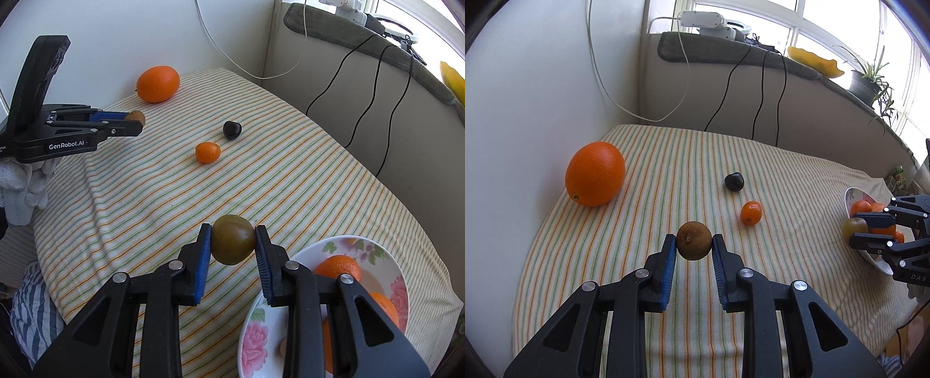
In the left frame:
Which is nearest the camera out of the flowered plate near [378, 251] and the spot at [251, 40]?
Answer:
That's the flowered plate near [378, 251].
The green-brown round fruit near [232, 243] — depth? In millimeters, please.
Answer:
It's roughly 111 mm from the lens.
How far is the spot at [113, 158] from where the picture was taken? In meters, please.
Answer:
0.203 m from the camera.
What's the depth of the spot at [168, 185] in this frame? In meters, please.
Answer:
Looks like 0.190 m.
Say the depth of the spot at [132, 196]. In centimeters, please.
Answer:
The depth is 17.7 cm.
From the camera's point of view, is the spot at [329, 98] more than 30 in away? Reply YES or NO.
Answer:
NO
